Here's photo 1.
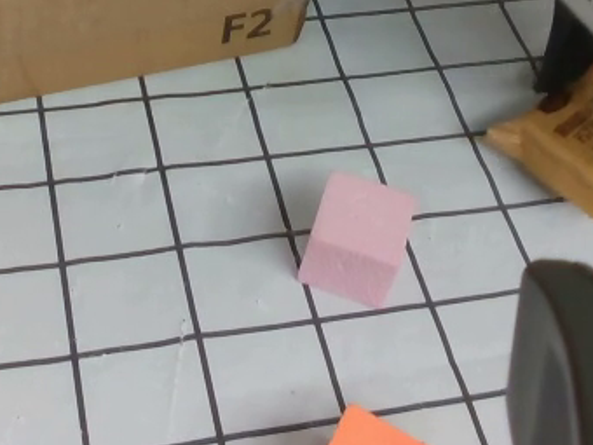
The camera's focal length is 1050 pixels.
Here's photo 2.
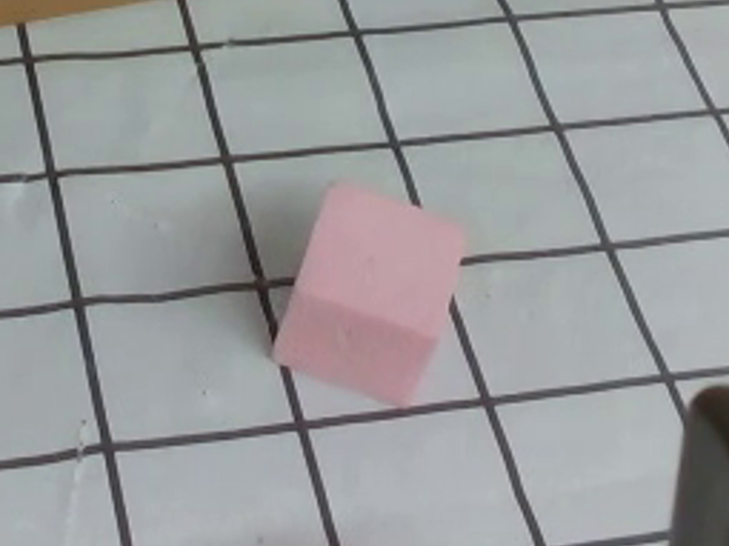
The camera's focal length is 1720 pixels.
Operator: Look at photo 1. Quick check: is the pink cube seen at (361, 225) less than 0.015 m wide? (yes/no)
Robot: no
